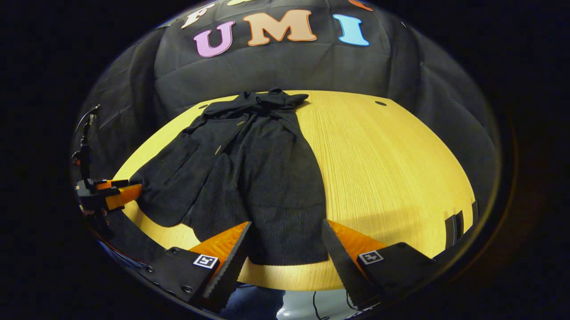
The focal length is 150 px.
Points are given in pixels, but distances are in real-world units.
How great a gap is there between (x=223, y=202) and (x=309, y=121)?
0.927 feet

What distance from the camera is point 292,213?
160 millimetres

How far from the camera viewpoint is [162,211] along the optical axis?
162 mm

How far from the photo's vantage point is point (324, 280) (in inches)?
3.94

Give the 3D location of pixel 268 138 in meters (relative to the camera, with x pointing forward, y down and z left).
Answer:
(0.275, -0.078, 0.025)

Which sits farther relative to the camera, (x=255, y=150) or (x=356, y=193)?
(x=255, y=150)

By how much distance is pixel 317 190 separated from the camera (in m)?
0.178

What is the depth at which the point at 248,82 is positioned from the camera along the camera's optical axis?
636mm

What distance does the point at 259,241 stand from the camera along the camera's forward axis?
138mm

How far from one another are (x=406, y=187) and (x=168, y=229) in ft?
1.173

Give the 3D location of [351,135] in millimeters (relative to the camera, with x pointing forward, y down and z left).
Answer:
(272, -91, -145)

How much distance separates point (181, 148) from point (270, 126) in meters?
0.218

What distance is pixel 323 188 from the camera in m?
0.179

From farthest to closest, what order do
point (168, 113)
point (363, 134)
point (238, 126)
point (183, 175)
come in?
1. point (168, 113)
2. point (238, 126)
3. point (363, 134)
4. point (183, 175)

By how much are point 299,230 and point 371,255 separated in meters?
0.087

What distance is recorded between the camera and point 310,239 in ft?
0.444

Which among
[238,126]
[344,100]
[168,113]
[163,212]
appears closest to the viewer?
[163,212]

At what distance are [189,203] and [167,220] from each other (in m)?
0.050

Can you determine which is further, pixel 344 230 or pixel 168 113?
pixel 168 113

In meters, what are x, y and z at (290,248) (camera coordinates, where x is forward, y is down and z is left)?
(0.131, 0.086, -0.009)

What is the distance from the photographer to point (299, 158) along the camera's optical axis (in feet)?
0.736

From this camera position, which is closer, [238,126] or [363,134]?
[363,134]

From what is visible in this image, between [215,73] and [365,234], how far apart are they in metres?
0.982
